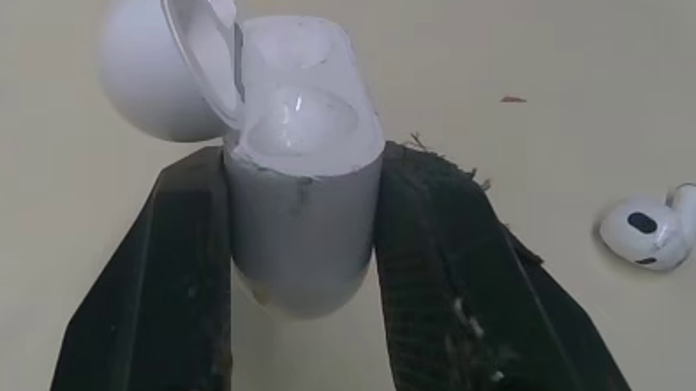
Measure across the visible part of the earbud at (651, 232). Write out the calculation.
Real size ~ 1.5 cm
Opposite edges: (651, 199), (651, 268)
Size in the image = 268 - 199 = 69 px
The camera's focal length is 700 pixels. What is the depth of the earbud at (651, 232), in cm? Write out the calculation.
Depth = focal length * real size / size in the image = 700 * 1.5 / 69 = 15.2 cm
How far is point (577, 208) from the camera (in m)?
0.17
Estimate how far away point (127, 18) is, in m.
0.09
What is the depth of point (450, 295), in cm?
6.5
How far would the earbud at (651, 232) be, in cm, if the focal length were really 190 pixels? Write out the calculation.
Depth = focal length * real size / size in the image = 190 * 1.5 / 69 = 4.1 cm
